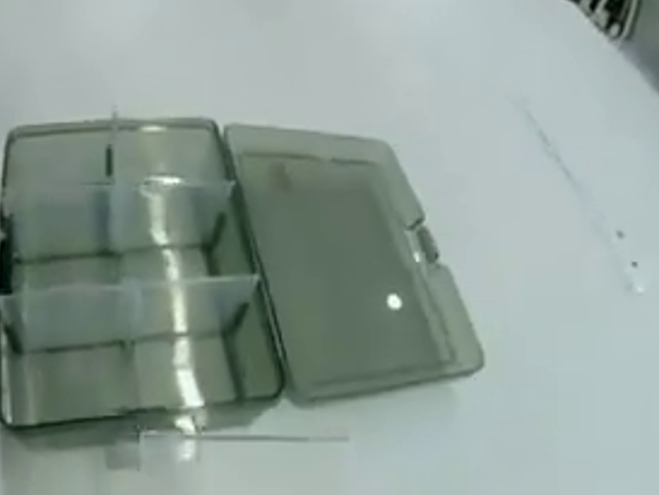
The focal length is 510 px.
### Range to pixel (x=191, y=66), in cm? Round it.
37 centimetres or so.

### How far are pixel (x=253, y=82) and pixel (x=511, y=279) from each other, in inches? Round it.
It comes to 10 inches.

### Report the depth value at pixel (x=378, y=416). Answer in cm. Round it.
Close to 26 centimetres.

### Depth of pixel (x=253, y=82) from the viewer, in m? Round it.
Depth: 0.38 metres.

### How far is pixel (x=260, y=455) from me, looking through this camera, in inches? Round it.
9 inches from the camera.

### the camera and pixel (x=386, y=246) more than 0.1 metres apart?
Yes

